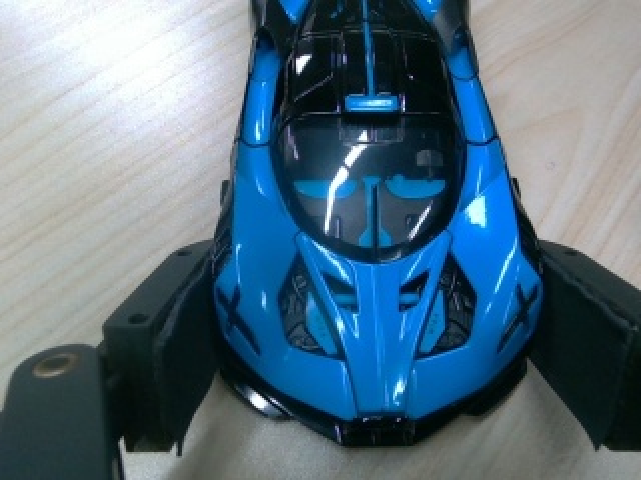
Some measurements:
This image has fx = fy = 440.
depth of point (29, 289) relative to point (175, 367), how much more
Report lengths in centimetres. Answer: ~4.6 cm
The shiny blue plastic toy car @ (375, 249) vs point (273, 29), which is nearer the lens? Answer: The shiny blue plastic toy car @ (375, 249)
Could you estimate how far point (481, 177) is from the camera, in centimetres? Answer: ~8.5 cm
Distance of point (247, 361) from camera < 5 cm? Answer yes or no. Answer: No
